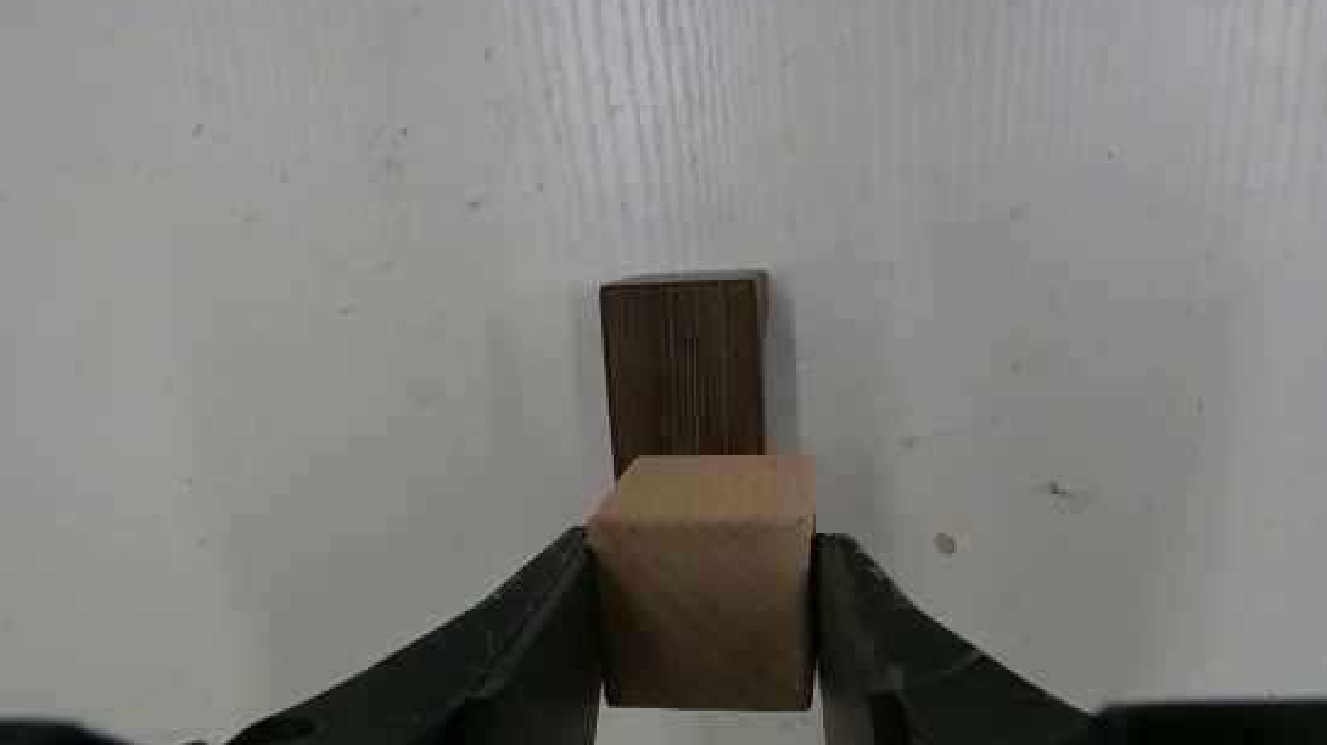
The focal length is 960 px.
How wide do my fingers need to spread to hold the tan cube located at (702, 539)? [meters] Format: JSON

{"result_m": 0.029}

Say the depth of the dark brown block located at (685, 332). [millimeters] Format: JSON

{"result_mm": 176}

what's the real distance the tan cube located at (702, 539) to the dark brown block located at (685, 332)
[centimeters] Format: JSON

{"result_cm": 5.9}

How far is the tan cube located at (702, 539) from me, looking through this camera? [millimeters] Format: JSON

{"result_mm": 128}

